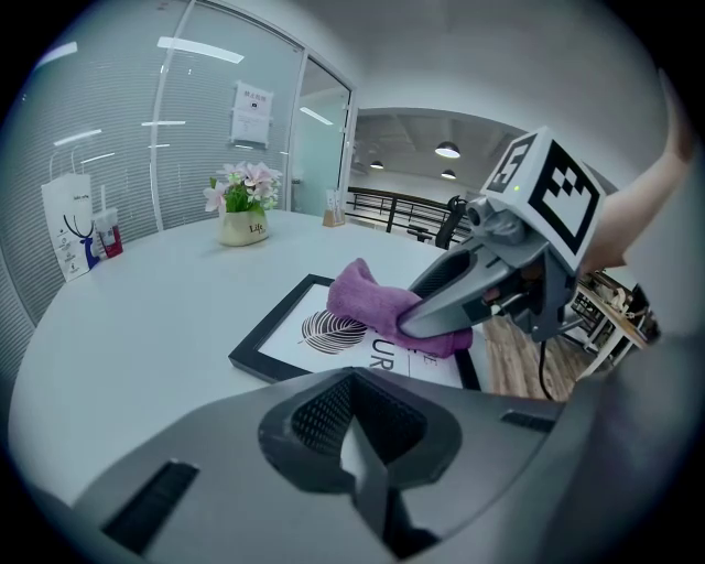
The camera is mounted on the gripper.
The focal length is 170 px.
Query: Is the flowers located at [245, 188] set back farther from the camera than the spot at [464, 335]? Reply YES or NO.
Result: YES
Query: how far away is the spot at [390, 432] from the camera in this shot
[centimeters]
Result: Roughly 6.6 centimeters
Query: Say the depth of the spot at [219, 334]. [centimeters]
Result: Roughly 13.5 centimeters
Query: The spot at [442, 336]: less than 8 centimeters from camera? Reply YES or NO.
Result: NO
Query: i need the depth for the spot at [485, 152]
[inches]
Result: Roughly 89.5 inches
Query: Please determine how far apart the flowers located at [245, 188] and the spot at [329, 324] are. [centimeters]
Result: Roughly 31.8 centimeters
